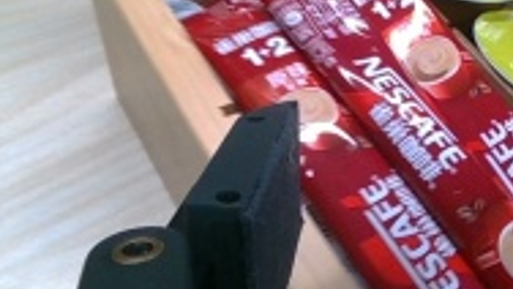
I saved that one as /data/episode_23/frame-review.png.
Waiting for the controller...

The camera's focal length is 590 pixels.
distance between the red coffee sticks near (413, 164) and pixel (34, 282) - 5.1 inches
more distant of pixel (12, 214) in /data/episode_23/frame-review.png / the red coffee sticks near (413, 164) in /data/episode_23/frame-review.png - pixel (12, 214) in /data/episode_23/frame-review.png
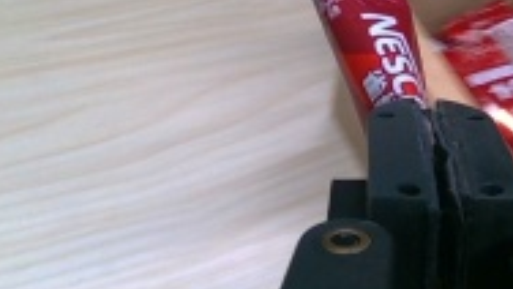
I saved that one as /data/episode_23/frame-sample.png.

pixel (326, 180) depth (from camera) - 9.8 inches
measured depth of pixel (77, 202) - 9.6 inches
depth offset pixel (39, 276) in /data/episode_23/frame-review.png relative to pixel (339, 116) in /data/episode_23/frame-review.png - 2.2 inches
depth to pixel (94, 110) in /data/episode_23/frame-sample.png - 10.8 inches
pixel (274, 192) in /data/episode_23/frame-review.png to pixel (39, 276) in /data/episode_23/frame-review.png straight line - 5.6 inches
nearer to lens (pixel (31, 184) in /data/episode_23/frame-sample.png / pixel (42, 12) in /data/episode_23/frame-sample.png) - pixel (31, 184) in /data/episode_23/frame-sample.png
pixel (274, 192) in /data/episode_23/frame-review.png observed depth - 3.3 inches
